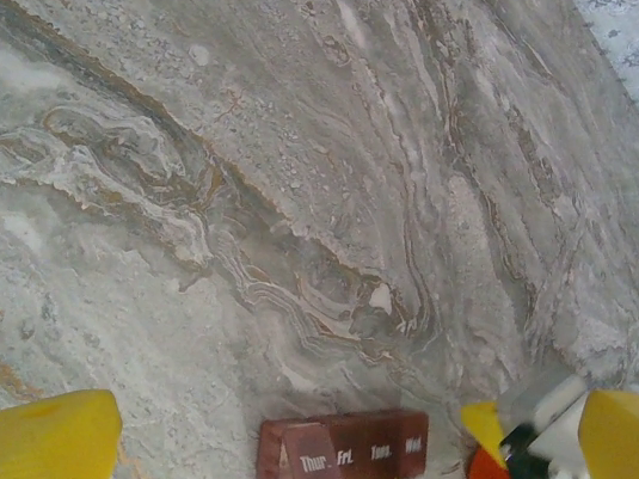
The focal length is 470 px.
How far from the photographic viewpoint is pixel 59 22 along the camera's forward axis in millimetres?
199

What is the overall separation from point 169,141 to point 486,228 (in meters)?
0.27

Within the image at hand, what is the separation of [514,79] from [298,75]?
0.26m

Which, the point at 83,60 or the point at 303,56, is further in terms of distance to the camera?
the point at 303,56

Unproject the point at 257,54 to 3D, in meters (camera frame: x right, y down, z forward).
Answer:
(-0.034, -0.101, 0.258)

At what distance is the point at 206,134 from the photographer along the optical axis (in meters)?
0.24

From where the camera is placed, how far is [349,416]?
10.61 inches

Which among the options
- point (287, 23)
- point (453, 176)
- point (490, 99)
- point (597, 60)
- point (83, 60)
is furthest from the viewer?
point (597, 60)

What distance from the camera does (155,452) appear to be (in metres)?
0.21

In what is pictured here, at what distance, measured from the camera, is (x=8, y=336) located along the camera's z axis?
183 millimetres

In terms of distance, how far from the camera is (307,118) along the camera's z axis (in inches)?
10.89

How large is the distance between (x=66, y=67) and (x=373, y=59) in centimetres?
18.9

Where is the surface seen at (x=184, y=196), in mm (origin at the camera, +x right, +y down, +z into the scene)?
(-65, -21, 229)

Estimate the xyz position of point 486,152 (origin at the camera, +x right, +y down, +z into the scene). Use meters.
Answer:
(0.143, -0.075, 0.394)

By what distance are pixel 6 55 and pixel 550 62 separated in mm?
483

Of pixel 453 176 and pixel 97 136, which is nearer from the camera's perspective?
pixel 97 136

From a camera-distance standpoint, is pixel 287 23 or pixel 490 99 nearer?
pixel 287 23

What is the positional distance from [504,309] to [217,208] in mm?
277

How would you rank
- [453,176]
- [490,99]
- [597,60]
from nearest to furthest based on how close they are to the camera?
[453,176] < [490,99] < [597,60]

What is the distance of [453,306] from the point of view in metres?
0.35

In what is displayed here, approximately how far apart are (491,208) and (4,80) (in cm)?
34.3

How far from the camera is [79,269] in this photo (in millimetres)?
199

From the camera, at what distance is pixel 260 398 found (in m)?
0.25
